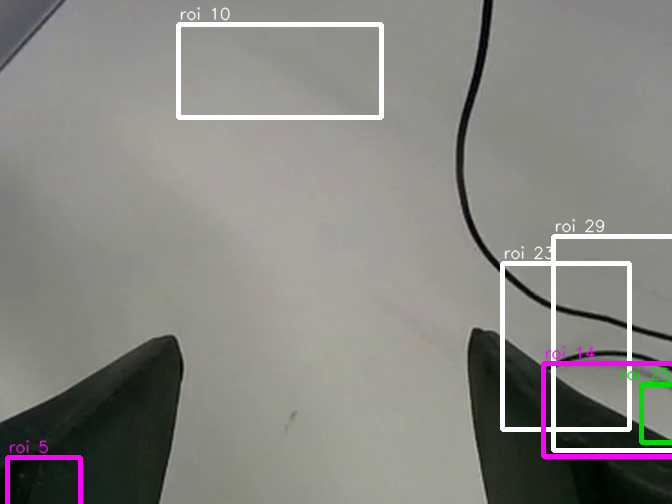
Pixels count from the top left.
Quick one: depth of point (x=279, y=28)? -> 20.1 inches
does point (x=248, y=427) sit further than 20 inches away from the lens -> no
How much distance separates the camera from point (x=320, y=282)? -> 16.5 inches
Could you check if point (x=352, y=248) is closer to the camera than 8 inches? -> no
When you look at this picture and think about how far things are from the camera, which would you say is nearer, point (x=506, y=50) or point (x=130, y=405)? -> point (x=130, y=405)
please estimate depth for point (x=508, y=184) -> 15.6 inches
